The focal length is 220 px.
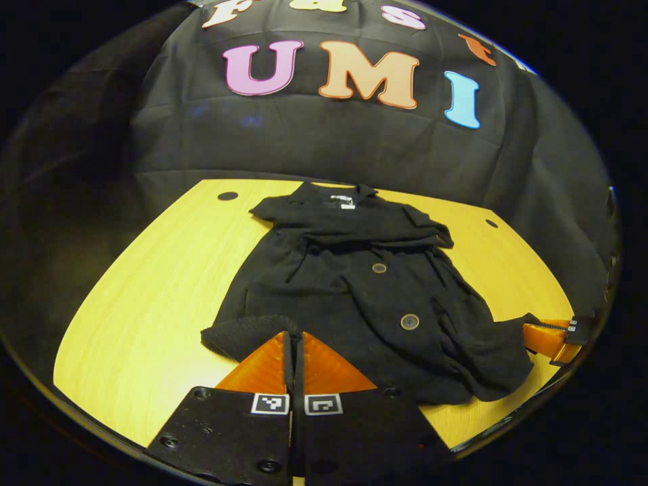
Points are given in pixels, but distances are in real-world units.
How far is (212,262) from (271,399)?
25.4 centimetres

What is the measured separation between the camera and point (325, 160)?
2.323 feet

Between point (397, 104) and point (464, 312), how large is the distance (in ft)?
2.40

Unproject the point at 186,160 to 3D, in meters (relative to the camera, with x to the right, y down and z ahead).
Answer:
(-0.517, -0.368, 0.643)

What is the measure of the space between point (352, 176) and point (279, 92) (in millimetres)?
443

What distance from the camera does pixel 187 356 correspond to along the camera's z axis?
0.497 feet

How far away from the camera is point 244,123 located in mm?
607

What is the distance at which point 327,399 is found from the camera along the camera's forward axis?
2.41 inches

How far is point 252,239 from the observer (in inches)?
12.77

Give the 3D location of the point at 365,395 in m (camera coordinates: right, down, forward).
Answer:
(0.019, 0.069, 0.064)

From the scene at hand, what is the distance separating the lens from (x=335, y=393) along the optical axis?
7.4 cm

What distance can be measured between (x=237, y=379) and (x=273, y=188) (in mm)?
502

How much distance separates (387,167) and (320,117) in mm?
314

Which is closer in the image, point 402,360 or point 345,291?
point 402,360

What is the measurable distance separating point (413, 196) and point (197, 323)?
25.57 inches

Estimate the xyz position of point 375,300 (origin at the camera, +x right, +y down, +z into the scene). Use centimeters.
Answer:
(6.0, 7.3, 23.0)

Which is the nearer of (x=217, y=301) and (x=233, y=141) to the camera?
(x=217, y=301)

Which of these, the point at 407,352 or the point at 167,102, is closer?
the point at 407,352

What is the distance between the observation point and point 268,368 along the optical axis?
0.293ft

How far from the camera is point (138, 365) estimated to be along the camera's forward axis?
11.8 cm

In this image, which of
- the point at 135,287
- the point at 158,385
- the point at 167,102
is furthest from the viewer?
the point at 167,102

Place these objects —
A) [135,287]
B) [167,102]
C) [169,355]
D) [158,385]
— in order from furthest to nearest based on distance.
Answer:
[167,102], [135,287], [169,355], [158,385]

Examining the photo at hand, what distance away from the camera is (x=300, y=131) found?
2.107 ft
